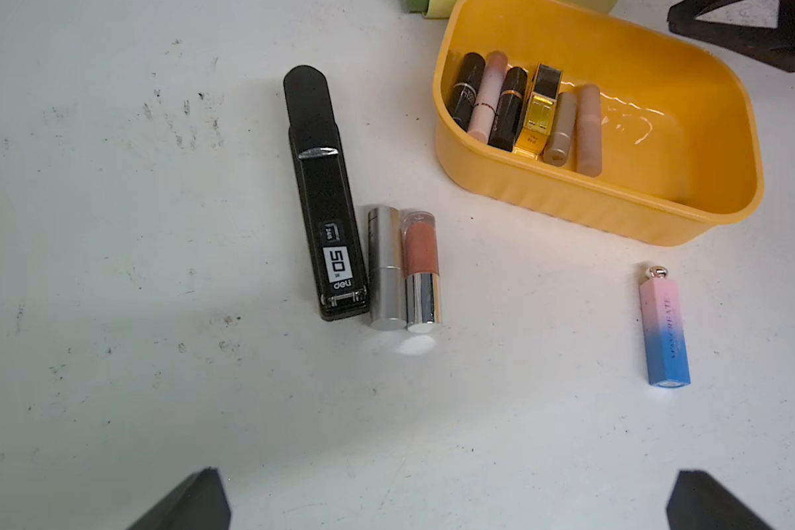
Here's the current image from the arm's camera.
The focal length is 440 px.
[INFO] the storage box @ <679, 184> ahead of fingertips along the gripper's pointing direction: 302 mm.
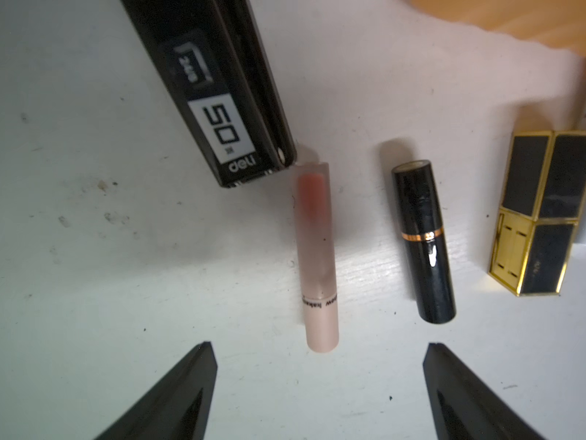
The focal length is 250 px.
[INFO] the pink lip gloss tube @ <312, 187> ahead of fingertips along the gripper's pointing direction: 41 mm.
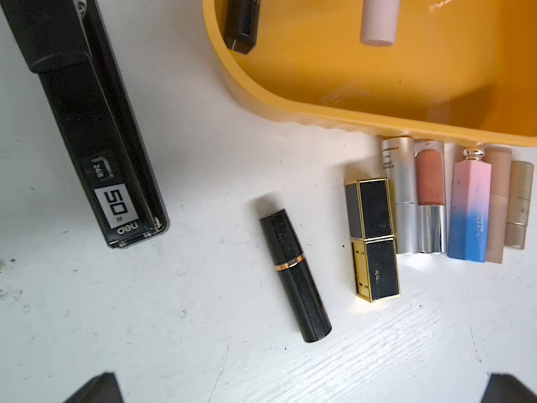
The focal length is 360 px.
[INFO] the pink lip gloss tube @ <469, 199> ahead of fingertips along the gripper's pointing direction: 170 mm.
